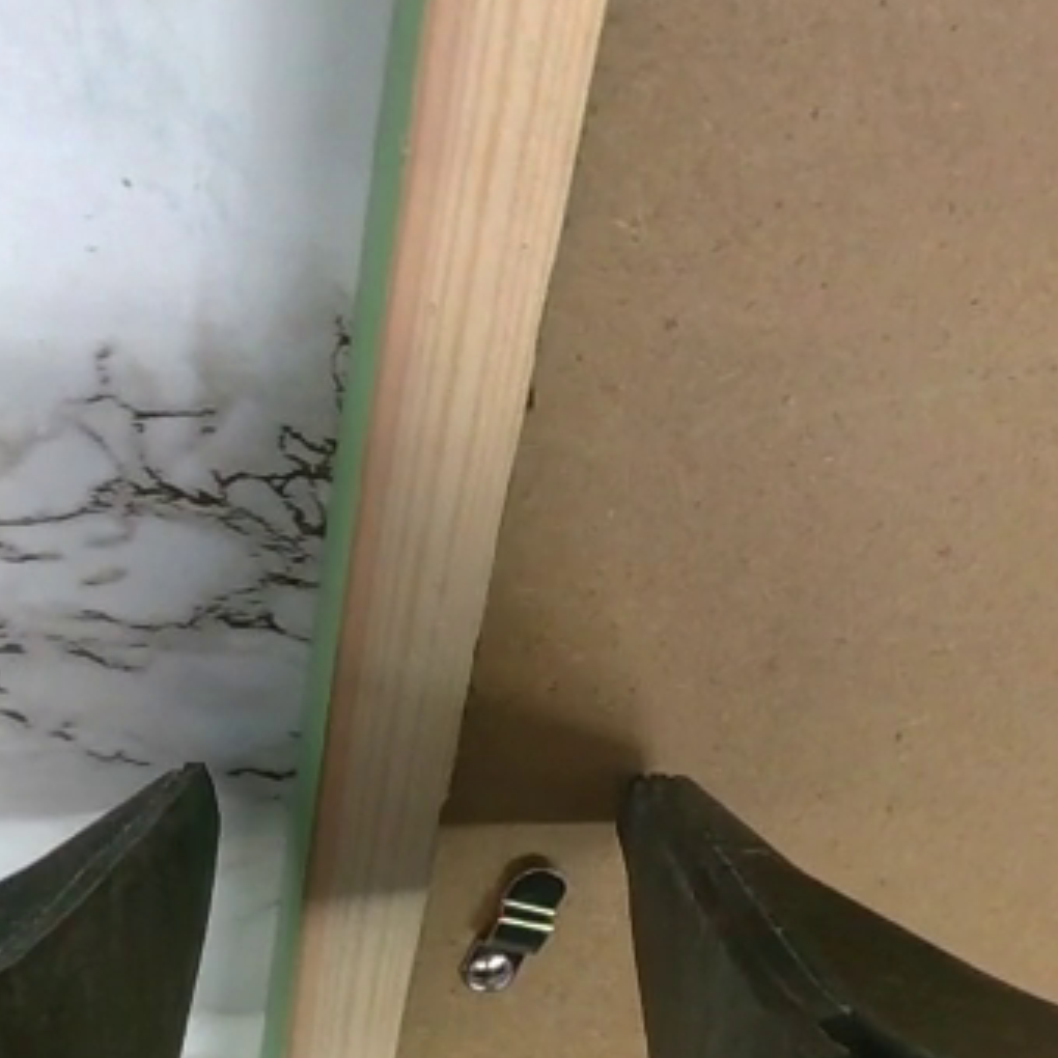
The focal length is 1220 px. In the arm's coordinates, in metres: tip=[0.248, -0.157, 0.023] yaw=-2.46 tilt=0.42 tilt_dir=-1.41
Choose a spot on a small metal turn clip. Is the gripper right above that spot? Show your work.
Small metal turn clip: pixel (518, 922)
Where the gripper would land: (429, 806)
Error right in the image ≈ 0.013 m
Error up in the image ≈ -0.026 m
Image right, in the arm's axes = (cos(yaw), sin(yaw)) = (cos(-2.46), sin(-2.46)) = (-0.777, -0.630)
Image up, in the arm's axes = (-sin(yaw), cos(yaw)) = (0.630, -0.777)
Move = error right · image right + error up · image up = 0.013 · (-0.777, -0.630) + (-0.026) · (0.630, -0.777) = (-0.026, 0.012) m
Target = tip + move = (0.248, -0.157) + (-0.026, 0.012) = (0.222, -0.145) m
Length of the move = √((-0.026)² + 0.012²) = 0.029 m
Lined up (within 0.02 m)? 0.029 ≥ 0.02, so no
